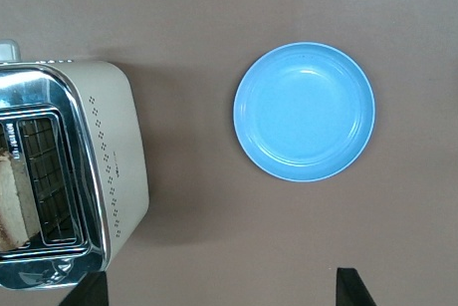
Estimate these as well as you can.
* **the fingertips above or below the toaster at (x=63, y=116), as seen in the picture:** below
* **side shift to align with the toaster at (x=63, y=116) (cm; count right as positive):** -18
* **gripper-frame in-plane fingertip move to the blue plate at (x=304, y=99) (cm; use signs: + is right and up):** (9, 7)
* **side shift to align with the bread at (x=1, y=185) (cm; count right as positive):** -24
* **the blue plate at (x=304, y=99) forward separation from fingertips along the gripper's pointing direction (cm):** 40
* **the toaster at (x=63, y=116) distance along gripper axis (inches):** 9
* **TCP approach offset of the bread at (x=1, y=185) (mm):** 214
